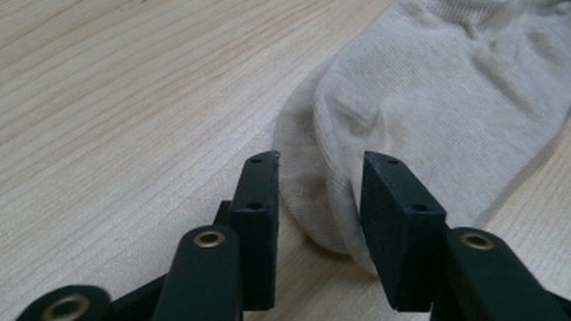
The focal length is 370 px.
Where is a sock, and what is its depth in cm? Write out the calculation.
Position in the image: (447, 89)
Edges: (374, 23), (512, 184)
Apparent size = √((512 - 374)² + (184 - 23)²) = 212 px
Physical size ≈ 8.8 cm
Distance = focal length × physical size / apparent size = 370 × 8.8 / 212 = 15.4 cm
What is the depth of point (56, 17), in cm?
17.0
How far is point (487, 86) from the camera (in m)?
0.155
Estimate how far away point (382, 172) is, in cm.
8.8
